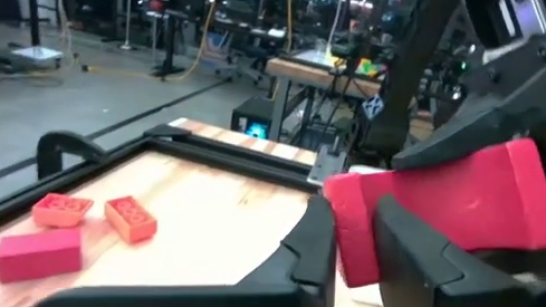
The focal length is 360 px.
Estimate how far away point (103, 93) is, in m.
3.457
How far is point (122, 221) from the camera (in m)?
0.396
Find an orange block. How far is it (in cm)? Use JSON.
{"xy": [130, 218], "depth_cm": 40.2}
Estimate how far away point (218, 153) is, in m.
0.627
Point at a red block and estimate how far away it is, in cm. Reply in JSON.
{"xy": [38, 255], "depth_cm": 31.8}
